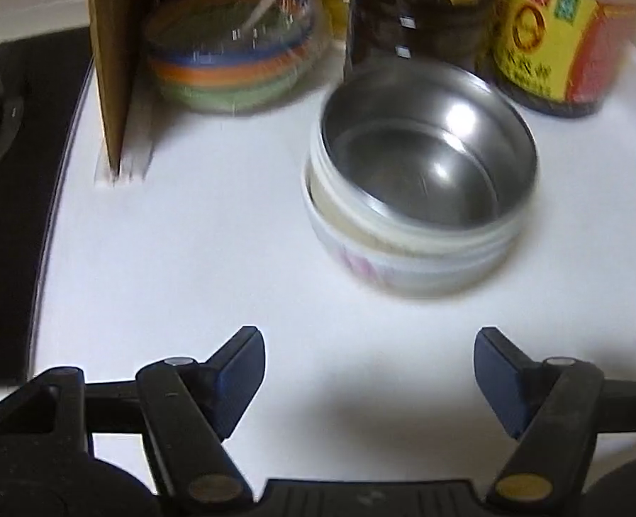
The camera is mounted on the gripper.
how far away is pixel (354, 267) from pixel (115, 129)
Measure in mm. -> Just about 203 millimetres.
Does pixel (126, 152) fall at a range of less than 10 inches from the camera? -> No.
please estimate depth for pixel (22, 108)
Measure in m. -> 0.398 metres.
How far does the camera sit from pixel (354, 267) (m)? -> Maybe 0.265 metres.
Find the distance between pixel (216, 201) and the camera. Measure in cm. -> Pixel (216, 201) sits about 35.1 centimetres away.
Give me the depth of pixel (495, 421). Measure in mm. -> The depth is 255 millimetres.
